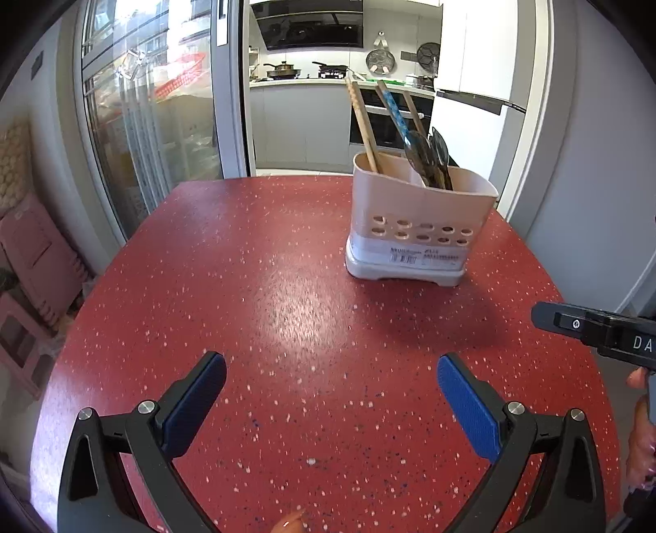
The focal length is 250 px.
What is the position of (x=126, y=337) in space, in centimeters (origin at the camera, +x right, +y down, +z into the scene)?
(-24.2, 6.7, 22.1)

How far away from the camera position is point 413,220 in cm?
23.8

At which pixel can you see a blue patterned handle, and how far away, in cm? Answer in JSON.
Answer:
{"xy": [394, 109], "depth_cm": 21.1}

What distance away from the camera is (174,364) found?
0.208 m

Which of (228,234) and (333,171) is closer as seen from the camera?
(228,234)

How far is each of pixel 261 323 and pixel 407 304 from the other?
0.161m

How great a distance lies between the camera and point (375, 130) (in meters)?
1.626

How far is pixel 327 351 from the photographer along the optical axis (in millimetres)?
232

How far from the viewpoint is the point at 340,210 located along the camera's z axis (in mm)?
419

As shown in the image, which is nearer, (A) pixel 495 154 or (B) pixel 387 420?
(B) pixel 387 420

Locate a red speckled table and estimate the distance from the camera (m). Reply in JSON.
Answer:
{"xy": [254, 287], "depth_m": 0.287}

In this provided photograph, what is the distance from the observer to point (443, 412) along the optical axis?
0.612 ft

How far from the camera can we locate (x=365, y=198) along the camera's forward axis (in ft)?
0.760

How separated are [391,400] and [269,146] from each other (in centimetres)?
209.7

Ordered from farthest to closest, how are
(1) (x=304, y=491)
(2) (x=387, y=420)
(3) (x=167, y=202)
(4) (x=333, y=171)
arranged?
(4) (x=333, y=171)
(3) (x=167, y=202)
(2) (x=387, y=420)
(1) (x=304, y=491)

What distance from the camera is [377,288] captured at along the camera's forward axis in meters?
0.292

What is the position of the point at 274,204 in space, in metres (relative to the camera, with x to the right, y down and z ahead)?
(-0.100, -0.137, 0.430)

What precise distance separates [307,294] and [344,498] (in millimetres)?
211

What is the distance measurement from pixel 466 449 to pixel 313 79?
6.652 ft

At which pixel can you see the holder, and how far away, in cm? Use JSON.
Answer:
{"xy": [418, 230], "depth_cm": 24.5}
